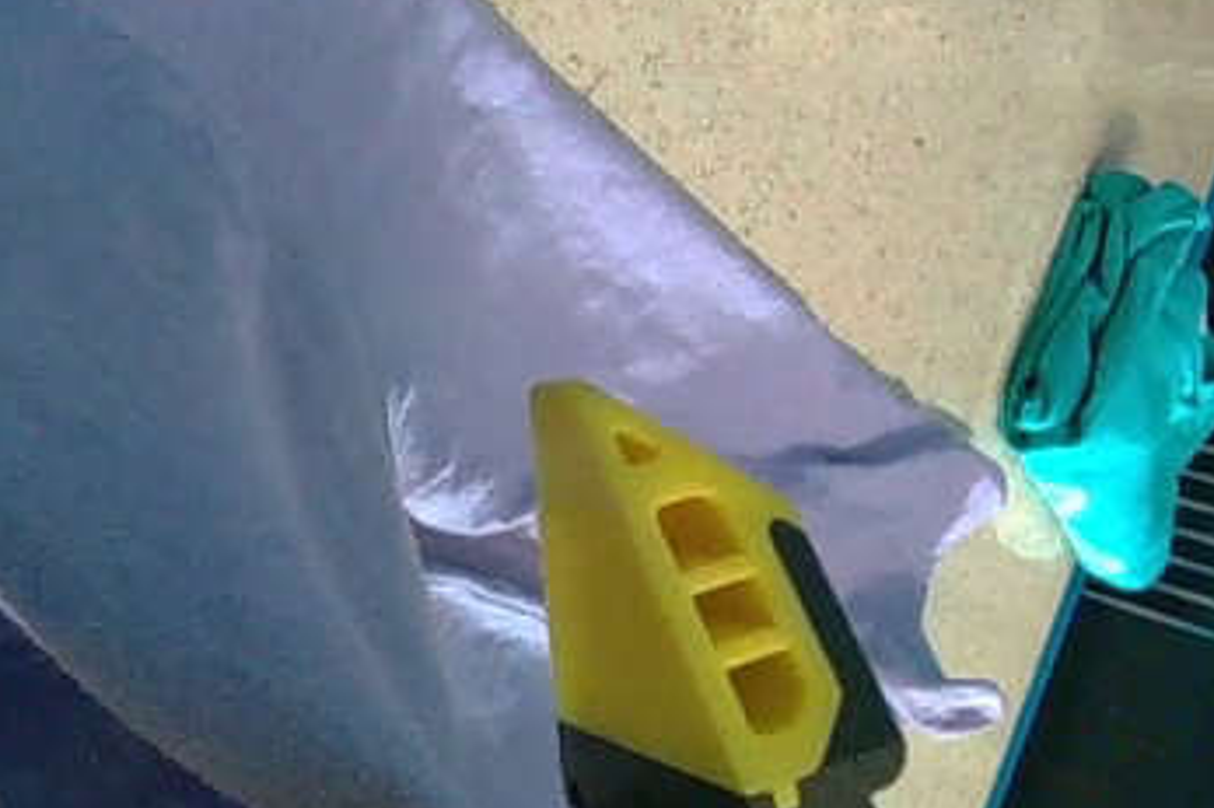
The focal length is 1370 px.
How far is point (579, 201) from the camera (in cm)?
36.0
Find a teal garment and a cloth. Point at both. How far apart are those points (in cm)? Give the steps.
Teal garment: at (1117, 390), depth ≈ 62.1 cm
Cloth: at (309, 215), depth ≈ 29.3 cm
Gap in the image plane ≈ 34.1 cm
Depth gap = 62.1 - 29.3 = 32.8 cm
Distance = √(gap in the image plane² + depth gap²) = √(34.1² + 32.8²) = 47.3 cm
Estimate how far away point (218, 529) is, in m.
0.158
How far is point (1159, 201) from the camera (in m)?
0.632
